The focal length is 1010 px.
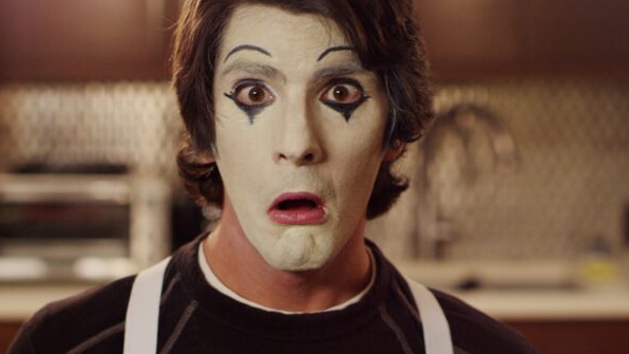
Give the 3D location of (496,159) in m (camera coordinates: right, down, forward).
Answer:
(0.59, -0.06, 3.25)

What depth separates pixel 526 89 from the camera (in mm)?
3297

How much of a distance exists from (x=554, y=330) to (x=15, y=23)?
5.65 feet

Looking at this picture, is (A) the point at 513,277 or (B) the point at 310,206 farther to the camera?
(A) the point at 513,277

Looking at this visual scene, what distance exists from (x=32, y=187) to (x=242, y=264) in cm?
187

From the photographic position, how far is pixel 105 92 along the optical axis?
3.22m

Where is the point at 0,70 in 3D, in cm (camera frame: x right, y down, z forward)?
(-89, -30, 284)

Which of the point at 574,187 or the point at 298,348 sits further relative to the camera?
the point at 574,187

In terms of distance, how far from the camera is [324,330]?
1082mm

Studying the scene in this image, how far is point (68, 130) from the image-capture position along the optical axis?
3.23 metres

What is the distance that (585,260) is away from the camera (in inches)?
123

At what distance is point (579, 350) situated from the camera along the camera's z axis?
9.00ft

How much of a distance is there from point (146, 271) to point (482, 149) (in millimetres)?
2231

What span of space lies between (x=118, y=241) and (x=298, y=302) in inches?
72.7

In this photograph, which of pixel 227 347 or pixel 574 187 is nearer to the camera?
pixel 227 347

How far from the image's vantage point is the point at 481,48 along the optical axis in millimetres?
2935

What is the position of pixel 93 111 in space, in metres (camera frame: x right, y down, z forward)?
(-0.71, -0.21, 3.23)

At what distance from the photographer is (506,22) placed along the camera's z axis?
9.60ft

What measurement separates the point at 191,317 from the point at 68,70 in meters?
1.93

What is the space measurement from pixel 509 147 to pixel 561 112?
0.21 m

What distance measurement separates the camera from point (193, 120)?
3.73 ft
